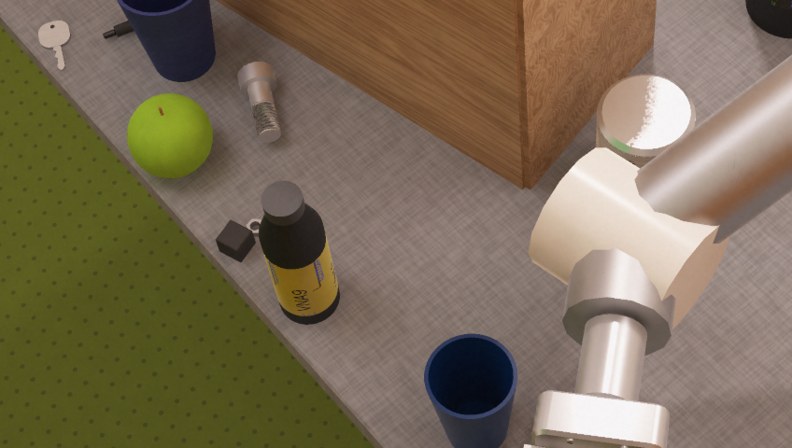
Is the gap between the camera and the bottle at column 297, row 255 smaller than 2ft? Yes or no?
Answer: no
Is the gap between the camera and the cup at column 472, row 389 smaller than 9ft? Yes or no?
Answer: yes
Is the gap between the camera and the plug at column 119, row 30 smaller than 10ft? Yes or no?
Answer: yes
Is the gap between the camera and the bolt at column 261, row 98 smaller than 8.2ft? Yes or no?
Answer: yes
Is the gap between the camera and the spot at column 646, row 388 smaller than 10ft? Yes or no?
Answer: yes
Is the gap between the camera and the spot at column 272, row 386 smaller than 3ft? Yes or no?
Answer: no
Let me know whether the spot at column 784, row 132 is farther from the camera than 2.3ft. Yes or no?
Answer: yes
